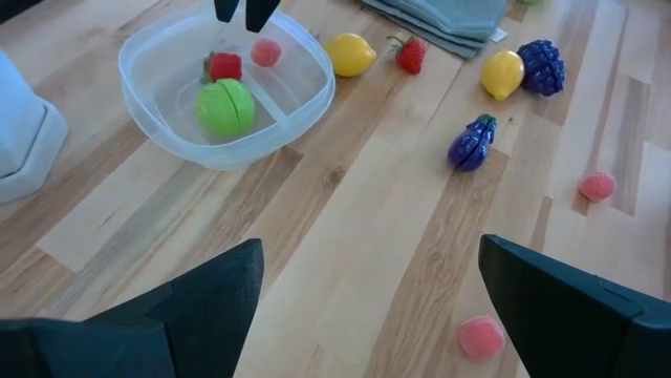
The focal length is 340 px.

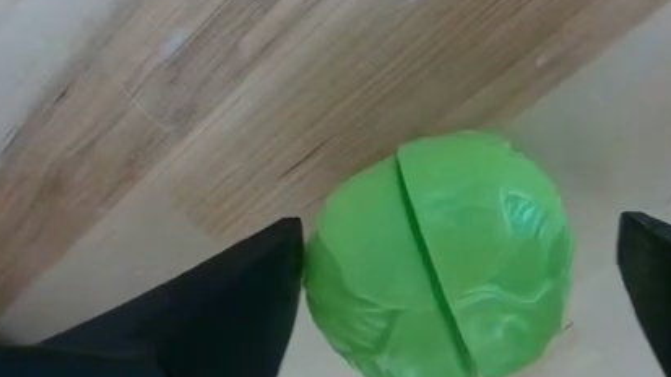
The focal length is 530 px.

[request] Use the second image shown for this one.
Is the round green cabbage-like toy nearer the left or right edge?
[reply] right
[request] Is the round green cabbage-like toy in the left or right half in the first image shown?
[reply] left
